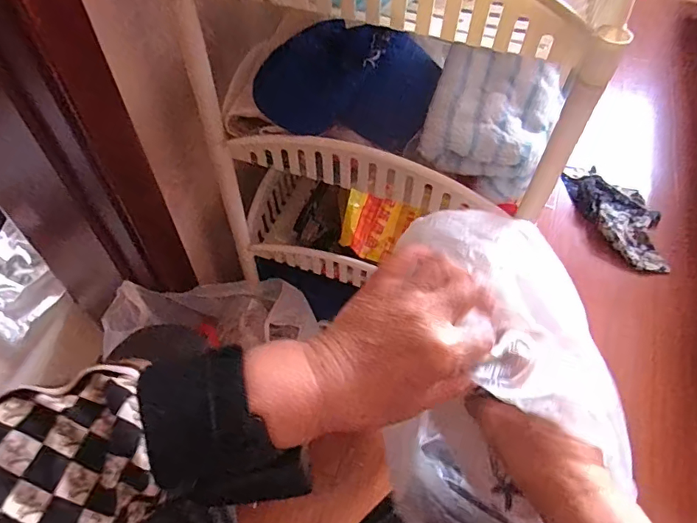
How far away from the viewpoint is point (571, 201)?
125.4 cm

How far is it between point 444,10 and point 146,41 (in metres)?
0.312

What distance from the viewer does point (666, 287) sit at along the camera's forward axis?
1.099m

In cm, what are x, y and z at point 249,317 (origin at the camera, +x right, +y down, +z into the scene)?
(-15.5, 8.7, 75.5)

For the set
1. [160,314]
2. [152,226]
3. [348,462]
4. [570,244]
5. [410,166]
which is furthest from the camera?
[570,244]

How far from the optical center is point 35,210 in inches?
42.49

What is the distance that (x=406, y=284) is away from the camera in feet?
1.002

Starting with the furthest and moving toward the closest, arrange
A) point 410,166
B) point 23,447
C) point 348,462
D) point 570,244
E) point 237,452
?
point 570,244 → point 348,462 → point 410,166 → point 237,452 → point 23,447

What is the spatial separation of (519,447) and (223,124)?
17.63 inches

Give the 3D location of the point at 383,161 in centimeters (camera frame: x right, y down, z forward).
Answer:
(3.8, -10.9, 52.8)

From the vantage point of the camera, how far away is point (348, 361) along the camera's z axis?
0.278m

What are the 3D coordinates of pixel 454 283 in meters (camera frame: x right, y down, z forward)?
(0.066, 0.014, 0.300)

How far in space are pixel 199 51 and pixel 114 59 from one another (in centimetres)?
8.2

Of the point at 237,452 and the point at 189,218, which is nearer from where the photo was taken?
the point at 237,452

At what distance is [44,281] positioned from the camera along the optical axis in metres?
1.050

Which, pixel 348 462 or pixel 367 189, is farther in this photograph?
pixel 348 462

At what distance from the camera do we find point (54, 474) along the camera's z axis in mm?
228

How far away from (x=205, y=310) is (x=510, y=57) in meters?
0.549

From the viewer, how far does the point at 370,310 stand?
298 mm

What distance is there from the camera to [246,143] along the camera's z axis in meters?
0.568

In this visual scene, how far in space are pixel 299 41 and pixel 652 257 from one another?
1.008 metres

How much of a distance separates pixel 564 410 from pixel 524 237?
15.2 centimetres

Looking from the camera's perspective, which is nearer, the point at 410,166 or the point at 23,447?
the point at 23,447
